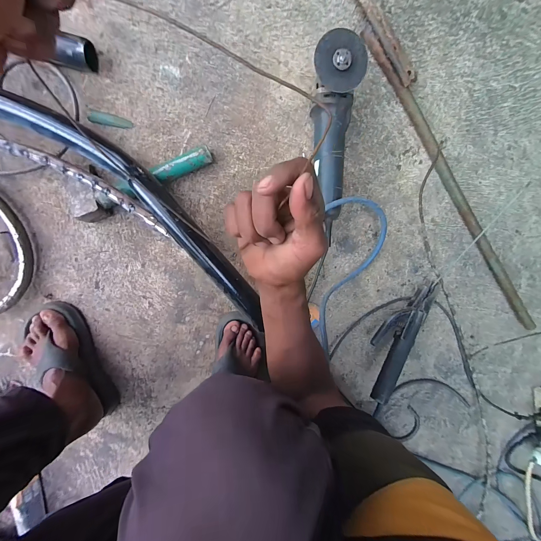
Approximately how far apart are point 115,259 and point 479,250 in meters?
0.769

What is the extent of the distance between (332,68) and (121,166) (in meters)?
0.368

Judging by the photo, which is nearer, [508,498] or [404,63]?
[404,63]

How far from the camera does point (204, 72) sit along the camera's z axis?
0.459 metres

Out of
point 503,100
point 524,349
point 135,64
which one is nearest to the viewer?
point 135,64

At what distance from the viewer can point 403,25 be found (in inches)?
18.91

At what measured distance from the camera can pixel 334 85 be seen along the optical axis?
1.333ft

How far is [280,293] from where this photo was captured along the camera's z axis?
0.259 m

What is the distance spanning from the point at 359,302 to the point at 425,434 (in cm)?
39.7

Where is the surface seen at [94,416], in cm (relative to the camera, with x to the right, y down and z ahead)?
(-32.6, 27.1, 46.7)

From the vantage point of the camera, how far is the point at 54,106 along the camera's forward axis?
45.4 centimetres

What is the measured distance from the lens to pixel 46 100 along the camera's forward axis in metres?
0.447

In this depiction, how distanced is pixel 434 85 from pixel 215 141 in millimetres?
449

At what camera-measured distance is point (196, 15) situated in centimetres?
44.6

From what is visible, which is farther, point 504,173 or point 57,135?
point 504,173

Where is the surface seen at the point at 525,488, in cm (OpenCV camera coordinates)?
(68.4, 58.5, 67.4)

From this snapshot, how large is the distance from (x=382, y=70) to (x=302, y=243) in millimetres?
494

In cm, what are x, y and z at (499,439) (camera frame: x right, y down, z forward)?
(58.6, 43.2, 64.4)

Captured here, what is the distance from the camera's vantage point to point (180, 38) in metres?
0.448

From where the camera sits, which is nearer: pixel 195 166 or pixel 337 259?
pixel 195 166

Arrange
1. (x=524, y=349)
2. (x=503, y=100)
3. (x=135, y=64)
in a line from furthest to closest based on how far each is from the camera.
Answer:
(x=524, y=349)
(x=503, y=100)
(x=135, y=64)

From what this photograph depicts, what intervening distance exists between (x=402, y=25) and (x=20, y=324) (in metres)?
0.937

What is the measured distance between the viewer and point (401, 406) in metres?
0.611
